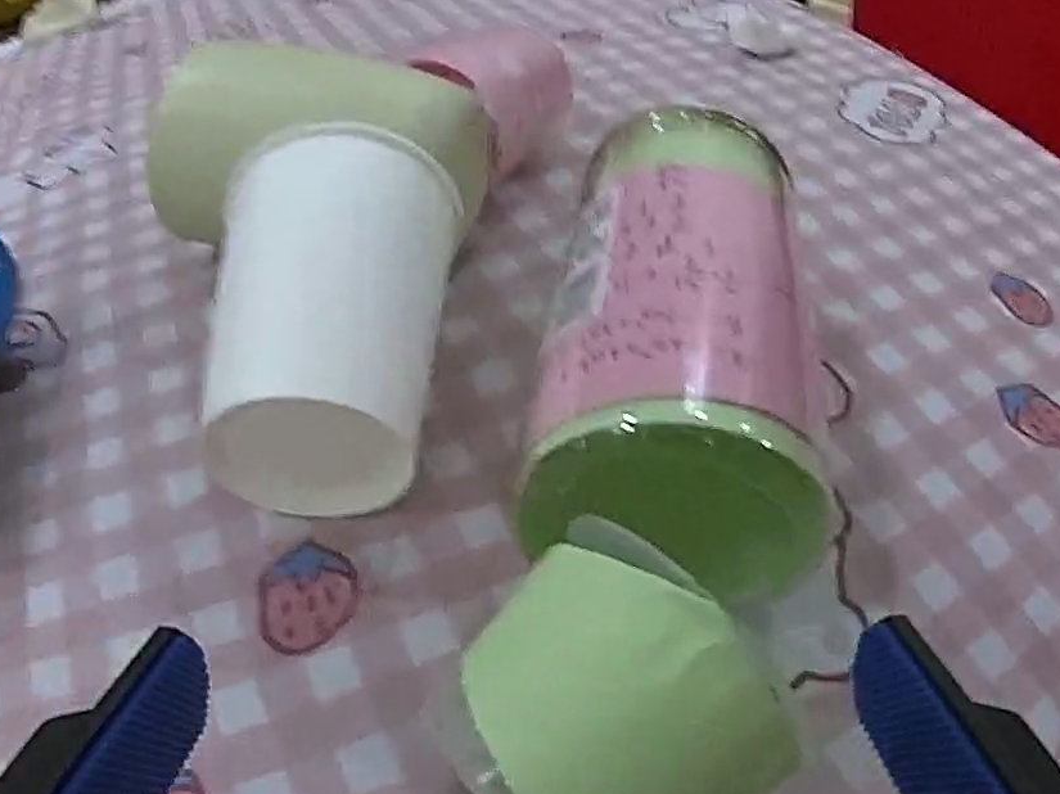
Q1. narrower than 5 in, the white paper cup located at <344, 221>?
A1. yes

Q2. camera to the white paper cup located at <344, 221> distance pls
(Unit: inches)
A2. 7.5

